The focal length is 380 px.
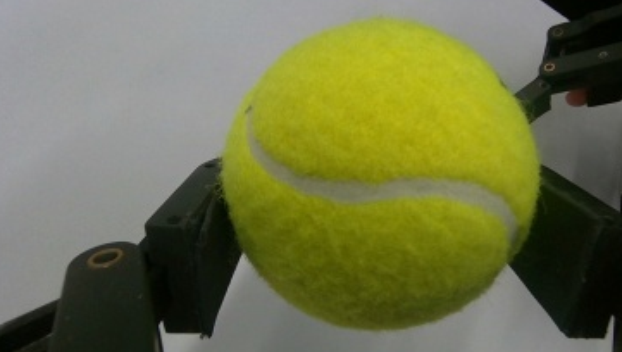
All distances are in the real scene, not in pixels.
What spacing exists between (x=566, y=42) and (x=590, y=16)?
0.051 feet

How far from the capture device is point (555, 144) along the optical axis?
0.27m

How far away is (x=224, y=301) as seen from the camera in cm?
16.6

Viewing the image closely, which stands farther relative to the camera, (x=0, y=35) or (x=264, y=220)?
(x=0, y=35)

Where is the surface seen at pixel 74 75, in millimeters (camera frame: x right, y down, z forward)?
(-114, -49, 186)

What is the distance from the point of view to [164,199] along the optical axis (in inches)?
6.91

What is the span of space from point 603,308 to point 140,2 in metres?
0.24

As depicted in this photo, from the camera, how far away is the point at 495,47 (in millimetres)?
291

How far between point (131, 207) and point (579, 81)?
22.8 centimetres

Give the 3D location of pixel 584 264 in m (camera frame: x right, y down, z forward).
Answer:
(0.053, 0.017, 0.070)

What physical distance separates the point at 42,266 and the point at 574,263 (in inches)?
7.06

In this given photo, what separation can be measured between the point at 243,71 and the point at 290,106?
0.18 m

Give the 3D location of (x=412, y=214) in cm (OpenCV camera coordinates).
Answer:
(1.3, 0.5, 4.7)

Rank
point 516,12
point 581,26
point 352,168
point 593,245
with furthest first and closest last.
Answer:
point 516,12
point 581,26
point 593,245
point 352,168

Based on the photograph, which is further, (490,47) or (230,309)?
(490,47)

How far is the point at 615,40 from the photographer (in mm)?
184

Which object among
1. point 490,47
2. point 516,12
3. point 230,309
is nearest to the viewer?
point 230,309

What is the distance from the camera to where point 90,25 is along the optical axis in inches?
7.81

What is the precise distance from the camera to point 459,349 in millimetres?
189

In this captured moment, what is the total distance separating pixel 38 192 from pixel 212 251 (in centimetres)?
12.6

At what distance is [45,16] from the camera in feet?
0.63

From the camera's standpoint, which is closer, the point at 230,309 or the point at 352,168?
the point at 352,168

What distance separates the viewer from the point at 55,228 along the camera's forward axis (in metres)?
0.16
